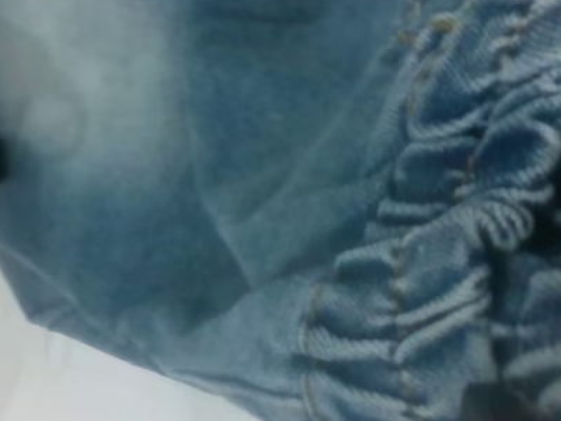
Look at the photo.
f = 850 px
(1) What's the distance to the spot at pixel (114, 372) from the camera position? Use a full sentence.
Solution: Along the camera's viewing axis, the spot at pixel (114, 372) is 40.8 centimeters out.
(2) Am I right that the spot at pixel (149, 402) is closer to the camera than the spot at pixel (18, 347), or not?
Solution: Yes.
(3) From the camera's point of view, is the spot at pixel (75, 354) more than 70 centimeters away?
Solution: No.
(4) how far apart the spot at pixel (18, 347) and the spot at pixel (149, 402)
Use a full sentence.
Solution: The spot at pixel (18, 347) and the spot at pixel (149, 402) sit about 11.3 centimeters from each other.
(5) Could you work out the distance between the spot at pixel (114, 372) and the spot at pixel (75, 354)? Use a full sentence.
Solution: The spot at pixel (114, 372) and the spot at pixel (75, 354) sit about 3.2 centimeters from each other.
